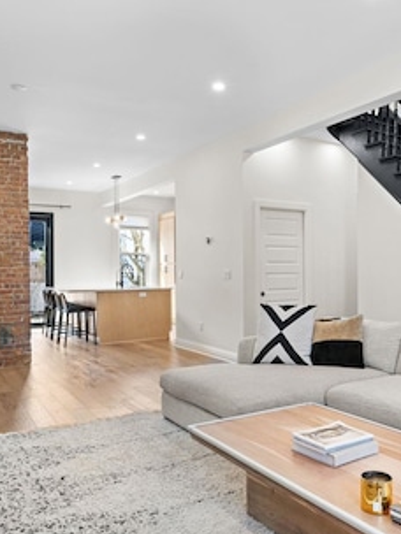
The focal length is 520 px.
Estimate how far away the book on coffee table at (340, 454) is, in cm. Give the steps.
Edges: (293, 449), (378, 448)
Physical span ~ 33.3 cm
Span in pixels = sqrt((378 - 293)**2 + (449 - 448)**2) = 85 px
Depth = focal length * physical span / span in pixels = 520 * 33.3 / 85 = 203.7 cm
